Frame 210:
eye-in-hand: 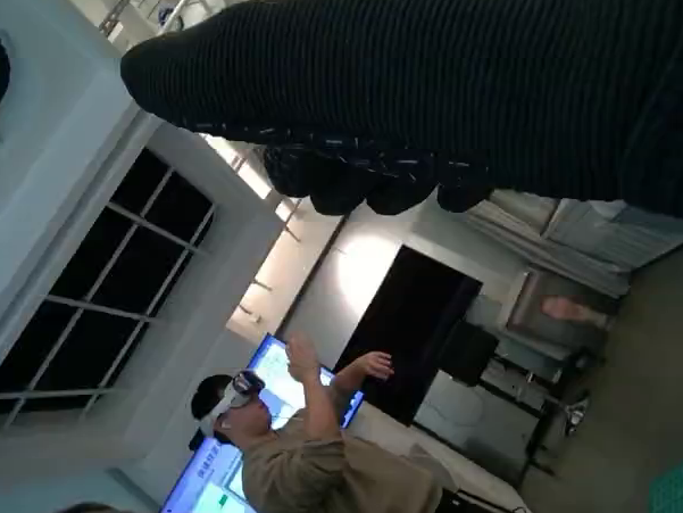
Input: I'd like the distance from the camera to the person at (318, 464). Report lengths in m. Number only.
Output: 0.974
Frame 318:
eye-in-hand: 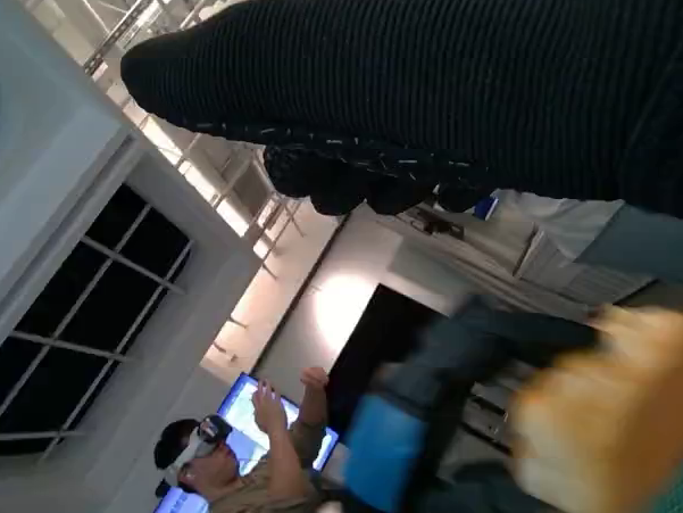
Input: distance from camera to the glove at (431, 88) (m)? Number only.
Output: 0.073
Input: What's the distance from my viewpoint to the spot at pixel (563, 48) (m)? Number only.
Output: 0.066
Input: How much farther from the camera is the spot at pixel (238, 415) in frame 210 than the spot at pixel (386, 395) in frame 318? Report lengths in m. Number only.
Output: 1.014
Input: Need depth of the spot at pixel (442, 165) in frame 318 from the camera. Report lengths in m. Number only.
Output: 0.079
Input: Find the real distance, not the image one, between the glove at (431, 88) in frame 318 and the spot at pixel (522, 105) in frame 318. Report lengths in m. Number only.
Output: 0.014
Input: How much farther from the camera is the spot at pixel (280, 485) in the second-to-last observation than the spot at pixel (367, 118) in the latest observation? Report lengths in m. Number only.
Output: 0.902
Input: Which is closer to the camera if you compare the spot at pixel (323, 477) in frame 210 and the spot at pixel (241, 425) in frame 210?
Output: spot at pixel (323, 477) in frame 210
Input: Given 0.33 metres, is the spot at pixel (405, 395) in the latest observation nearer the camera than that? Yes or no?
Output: Yes.
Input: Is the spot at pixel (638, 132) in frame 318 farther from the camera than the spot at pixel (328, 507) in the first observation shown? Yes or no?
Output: No.
